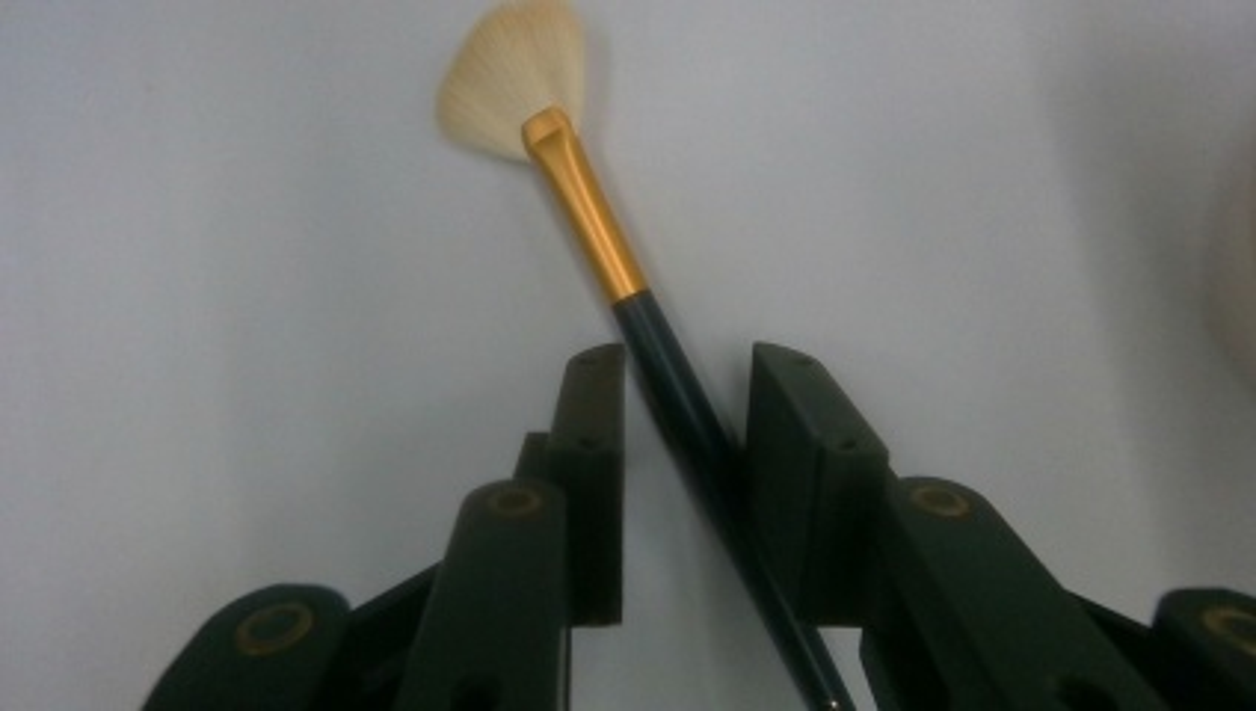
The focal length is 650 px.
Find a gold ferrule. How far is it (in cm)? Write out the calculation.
Position in the image: (552, 140)
Edge pixels: (537, 114), (627, 294)
Span in pixels = sqrt((627 - 537)^2 + (294 - 114)^2) = 201 px
Actual span: about 3.5 cm
Distance from the camera = focal length * actual span / span in pixels = 650 * 3.5 / 201 = 11.3 cm
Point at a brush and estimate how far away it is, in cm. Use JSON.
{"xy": [510, 90], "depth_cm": 11.3}
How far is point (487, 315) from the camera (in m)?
0.12
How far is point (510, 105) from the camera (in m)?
0.11
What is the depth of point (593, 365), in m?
0.09
